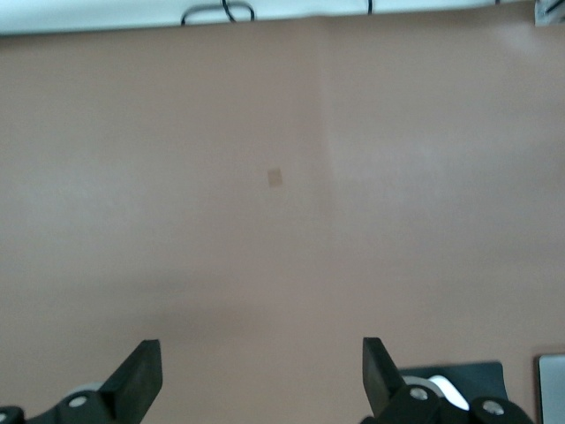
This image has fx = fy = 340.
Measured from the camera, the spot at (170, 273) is 60.0 centimeters away.
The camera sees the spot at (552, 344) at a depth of 59.7 centimeters.
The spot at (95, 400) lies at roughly 10.4 centimeters from the camera.
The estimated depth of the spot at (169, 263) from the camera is 60.0 centimeters.
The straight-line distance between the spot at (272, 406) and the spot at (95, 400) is 56.9 centimeters.
